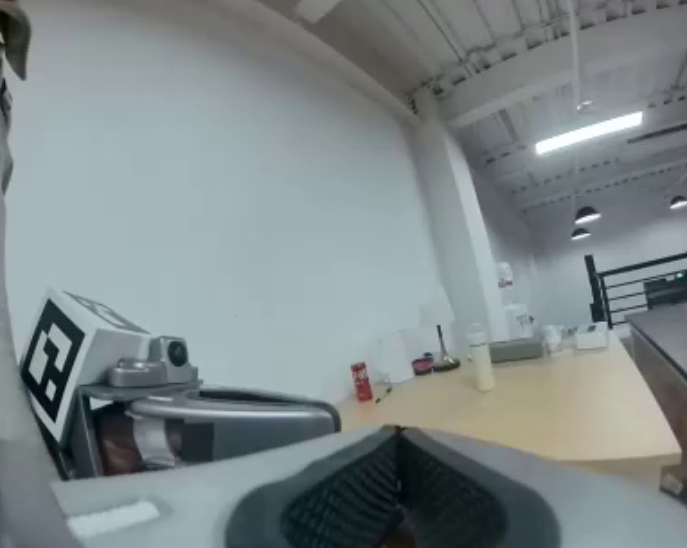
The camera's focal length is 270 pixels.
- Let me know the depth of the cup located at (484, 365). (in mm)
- 712mm
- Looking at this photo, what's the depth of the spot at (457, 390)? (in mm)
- 784mm
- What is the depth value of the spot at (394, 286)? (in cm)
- 146.3cm
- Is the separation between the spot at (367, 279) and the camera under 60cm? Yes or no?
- no
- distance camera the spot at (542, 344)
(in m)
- 0.844m
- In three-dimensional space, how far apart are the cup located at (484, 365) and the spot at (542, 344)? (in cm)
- 36.2cm
